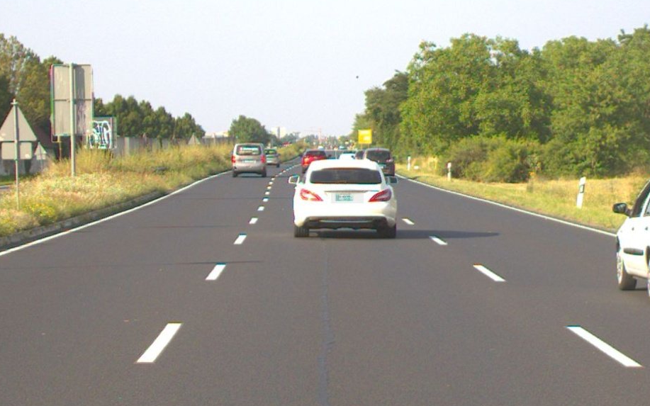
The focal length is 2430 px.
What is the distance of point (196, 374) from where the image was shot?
55.4 feet

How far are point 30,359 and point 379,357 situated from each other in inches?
103

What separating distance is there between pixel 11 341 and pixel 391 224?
23.5m

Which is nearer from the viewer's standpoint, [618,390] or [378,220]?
[618,390]

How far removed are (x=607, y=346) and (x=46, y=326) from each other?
5.11 meters

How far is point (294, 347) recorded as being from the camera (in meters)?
19.1

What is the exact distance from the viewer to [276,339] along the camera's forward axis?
19.9 metres

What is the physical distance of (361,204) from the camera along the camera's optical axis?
4253cm

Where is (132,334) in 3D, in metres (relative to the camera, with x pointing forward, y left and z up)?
(20.39, 1.62, -1.09)

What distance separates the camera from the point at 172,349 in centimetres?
1882

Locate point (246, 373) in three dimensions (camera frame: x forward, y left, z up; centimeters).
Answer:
(1695, 55, -118)

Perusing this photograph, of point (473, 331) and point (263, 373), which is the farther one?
point (473, 331)

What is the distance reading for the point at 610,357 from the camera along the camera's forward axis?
18472 millimetres

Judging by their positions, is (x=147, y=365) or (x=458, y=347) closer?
(x=147, y=365)

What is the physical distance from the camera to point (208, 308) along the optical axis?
23790 millimetres

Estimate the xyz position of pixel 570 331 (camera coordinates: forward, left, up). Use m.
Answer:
(20.95, -2.12, -1.11)

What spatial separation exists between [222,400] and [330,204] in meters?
27.5

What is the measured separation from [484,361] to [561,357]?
810mm

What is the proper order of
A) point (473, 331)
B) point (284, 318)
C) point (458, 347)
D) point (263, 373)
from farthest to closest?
point (284, 318), point (473, 331), point (458, 347), point (263, 373)

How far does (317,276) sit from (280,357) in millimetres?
11337

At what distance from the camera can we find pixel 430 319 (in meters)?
22.4

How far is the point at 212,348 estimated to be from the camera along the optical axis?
18993 mm

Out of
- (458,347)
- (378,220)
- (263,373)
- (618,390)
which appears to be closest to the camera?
(618,390)
